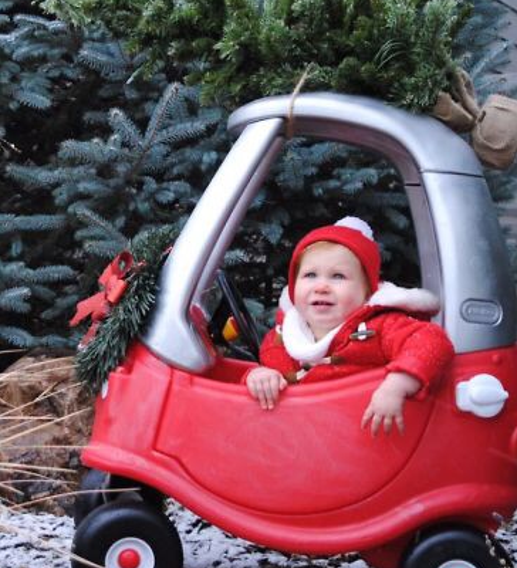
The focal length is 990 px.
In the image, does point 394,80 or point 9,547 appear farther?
point 9,547

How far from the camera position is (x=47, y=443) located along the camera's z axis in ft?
9.93

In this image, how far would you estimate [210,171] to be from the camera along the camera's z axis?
323 centimetres

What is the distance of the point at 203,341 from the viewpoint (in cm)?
219

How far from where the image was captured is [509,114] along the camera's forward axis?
7.04ft

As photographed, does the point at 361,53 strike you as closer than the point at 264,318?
Yes

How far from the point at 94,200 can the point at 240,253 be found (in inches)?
19.4

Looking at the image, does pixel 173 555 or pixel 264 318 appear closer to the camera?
pixel 173 555

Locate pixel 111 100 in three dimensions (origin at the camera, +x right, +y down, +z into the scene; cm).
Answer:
(-52, -65, 345)

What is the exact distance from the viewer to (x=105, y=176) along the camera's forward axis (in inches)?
126

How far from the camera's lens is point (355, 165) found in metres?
3.36

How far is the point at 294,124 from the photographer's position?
212cm

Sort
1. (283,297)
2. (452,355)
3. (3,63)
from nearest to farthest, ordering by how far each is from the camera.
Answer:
(452,355) < (283,297) < (3,63)

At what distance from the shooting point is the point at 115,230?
3.00 metres

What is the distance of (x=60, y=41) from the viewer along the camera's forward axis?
3.13m

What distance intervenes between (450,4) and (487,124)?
0.93ft

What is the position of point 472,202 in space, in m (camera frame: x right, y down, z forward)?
(0.45, -0.17, 2.08)

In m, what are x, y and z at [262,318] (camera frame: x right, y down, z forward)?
(0.01, 0.11, 3.27)

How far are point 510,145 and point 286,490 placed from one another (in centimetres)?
88

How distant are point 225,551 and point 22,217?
1.27m

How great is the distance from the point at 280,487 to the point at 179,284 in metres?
0.47

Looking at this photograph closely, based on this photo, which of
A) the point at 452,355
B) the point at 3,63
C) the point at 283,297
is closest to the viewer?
the point at 452,355

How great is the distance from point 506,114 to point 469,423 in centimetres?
67
